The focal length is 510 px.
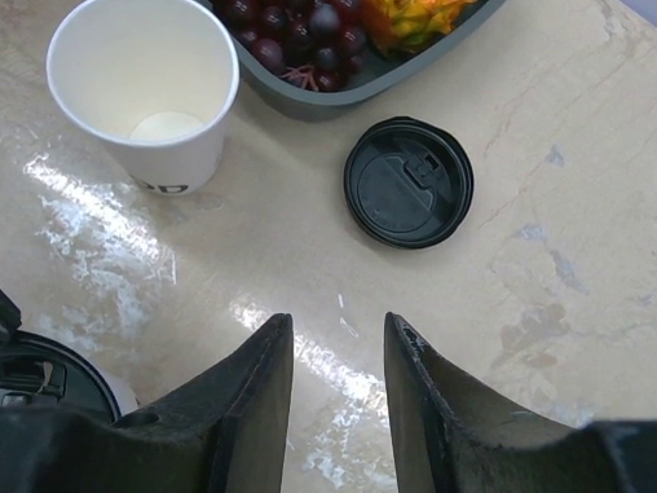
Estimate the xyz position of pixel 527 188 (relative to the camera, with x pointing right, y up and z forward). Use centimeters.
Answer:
(15.7, 4.6, 39.9)

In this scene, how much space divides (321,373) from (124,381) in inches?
4.92

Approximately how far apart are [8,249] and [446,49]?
315mm

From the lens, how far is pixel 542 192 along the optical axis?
401 mm

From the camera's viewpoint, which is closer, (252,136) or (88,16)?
(88,16)

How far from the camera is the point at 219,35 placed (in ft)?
0.88

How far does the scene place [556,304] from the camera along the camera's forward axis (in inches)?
14.98

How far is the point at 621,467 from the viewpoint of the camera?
31 mm

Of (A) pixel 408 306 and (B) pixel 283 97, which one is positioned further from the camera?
(A) pixel 408 306

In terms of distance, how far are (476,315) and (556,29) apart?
0.27 metres

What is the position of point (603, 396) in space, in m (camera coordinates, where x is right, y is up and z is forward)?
(0.206, -0.112, 0.369)

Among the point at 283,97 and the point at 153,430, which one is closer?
the point at 153,430

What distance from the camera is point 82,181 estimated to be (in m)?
0.34

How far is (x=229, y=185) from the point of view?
1.183 feet

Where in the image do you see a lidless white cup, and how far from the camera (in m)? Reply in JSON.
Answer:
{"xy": [145, 82], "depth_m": 0.320}

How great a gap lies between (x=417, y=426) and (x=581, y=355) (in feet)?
1.13

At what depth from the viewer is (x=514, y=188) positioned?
397 millimetres

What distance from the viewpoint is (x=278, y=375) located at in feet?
0.37

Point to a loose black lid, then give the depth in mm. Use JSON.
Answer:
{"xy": [409, 183], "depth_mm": 364}
